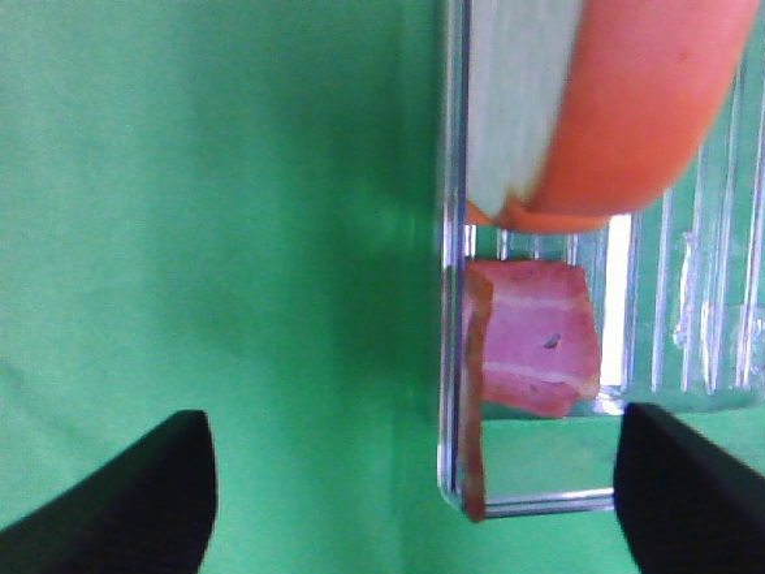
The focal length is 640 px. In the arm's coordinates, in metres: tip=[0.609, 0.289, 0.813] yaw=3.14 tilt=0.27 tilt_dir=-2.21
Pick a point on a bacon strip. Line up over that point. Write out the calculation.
Bacon strip: at (534, 339)
Spot straight below the gripper: (366, 349)
Error right in the picture ~ 0.054 m
Error up in the picture ~ 0.002 m
Picture right, in the arm's axes = (cos(yaw), sin(yaw)) = (cos(3.14), sin(3.14)) = (-1.000, 0.002)
Picture up, in the arm's axes = (-sin(yaw), cos(yaw)) = (-0.002, -1.000)
Move = error right * picture right + error up * picture up = 0.054 * (-1.000, 0.002) + 0.002 * (-0.002, -1.000) = (-0.054, -0.002) m
Goal = tip + move = (0.609, 0.289) + (-0.054, -0.002) = (0.555, 0.287) m
Distance to move = sqrt((-0.054)**2 + (-0.002)**2) = 0.054 m
Lined up before moving (within 0.02 m)? 0.054 >= 0.02, so no
